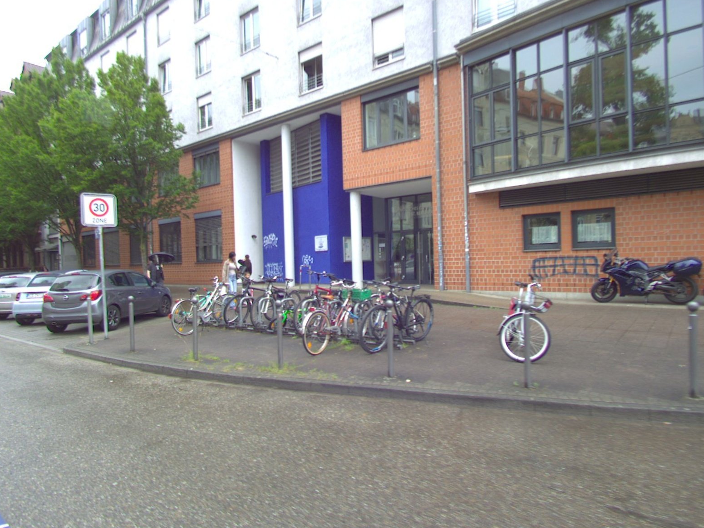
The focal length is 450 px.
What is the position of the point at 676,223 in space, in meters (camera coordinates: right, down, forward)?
(7.56, -0.93, 11.12)

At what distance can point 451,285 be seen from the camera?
1449cm

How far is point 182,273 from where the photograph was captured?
23777 millimetres

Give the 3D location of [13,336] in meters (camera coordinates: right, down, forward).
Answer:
(-8.05, 1.66, 10.19)

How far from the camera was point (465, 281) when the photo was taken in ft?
46.6

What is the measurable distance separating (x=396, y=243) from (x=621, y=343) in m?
13.0

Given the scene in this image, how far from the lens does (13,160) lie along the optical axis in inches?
829

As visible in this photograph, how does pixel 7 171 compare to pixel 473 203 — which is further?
pixel 7 171

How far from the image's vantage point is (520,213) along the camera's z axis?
520 inches

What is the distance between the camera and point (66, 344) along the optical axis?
823 centimetres

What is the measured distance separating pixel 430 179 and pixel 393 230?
382cm

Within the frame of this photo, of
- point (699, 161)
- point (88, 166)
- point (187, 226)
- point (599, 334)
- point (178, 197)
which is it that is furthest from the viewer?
point (187, 226)

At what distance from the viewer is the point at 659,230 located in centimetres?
1133

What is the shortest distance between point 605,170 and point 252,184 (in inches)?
610

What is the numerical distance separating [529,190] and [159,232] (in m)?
20.2

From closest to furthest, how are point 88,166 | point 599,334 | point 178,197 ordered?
point 599,334 → point 88,166 → point 178,197

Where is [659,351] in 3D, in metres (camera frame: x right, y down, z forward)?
(4.00, 1.11, 6.21)

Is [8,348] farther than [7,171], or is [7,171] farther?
[7,171]

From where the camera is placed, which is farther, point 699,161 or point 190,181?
point 190,181

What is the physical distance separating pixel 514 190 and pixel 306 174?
914cm

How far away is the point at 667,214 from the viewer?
36.8ft

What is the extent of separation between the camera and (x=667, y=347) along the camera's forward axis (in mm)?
6366

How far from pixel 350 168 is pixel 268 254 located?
6.71m
